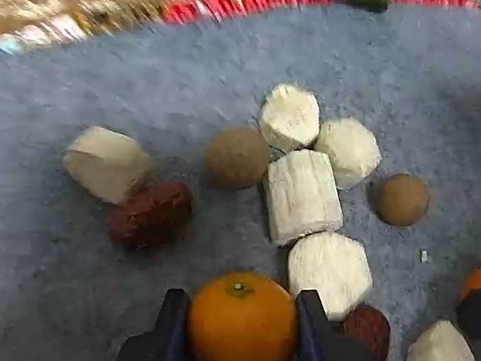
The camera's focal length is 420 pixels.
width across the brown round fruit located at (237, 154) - 0.022 meters.
